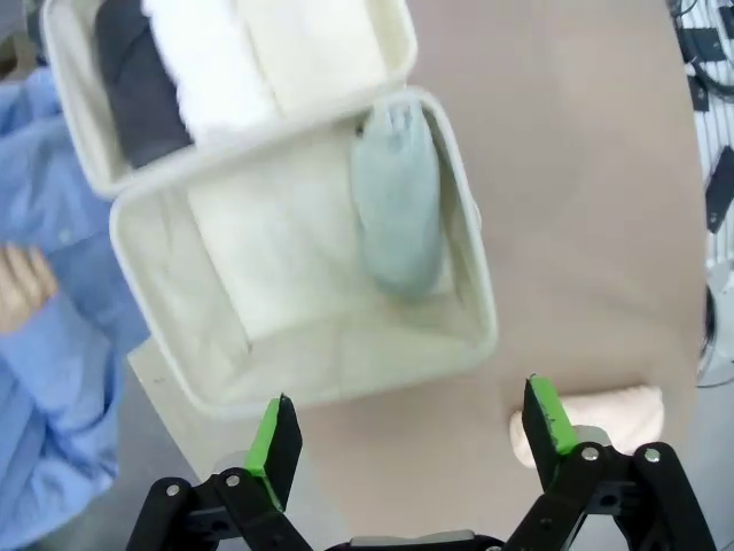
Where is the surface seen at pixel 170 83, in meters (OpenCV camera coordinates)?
(-0.175, -0.178, 0.318)

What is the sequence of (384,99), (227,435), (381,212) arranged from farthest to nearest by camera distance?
(227,435) → (381,212) → (384,99)

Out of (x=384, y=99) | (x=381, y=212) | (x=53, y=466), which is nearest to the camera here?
(x=384, y=99)

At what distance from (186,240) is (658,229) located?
54.4 centimetres

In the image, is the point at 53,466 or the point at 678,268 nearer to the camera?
the point at 53,466

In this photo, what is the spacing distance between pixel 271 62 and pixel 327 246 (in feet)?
0.661

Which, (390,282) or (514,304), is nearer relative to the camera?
(390,282)

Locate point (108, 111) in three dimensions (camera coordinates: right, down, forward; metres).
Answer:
(-0.243, -0.159, 0.319)

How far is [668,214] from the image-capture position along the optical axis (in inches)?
15.90

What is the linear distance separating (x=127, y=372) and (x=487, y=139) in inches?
69.71

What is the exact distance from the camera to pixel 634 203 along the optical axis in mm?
404

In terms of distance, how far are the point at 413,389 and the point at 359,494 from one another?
8.26 inches

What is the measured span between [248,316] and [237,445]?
145.4 cm

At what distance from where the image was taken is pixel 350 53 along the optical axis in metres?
0.365

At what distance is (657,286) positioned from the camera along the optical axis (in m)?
0.436

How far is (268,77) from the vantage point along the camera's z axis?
0.379 m

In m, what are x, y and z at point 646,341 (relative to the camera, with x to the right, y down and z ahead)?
(0.376, 0.082, 0.463)

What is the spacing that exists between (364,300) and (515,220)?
18.5 centimetres

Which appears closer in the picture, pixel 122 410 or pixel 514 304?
pixel 514 304

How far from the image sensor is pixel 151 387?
1611 mm

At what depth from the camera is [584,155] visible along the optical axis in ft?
1.281

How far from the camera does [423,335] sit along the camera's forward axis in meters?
0.375

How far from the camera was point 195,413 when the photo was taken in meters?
1.633
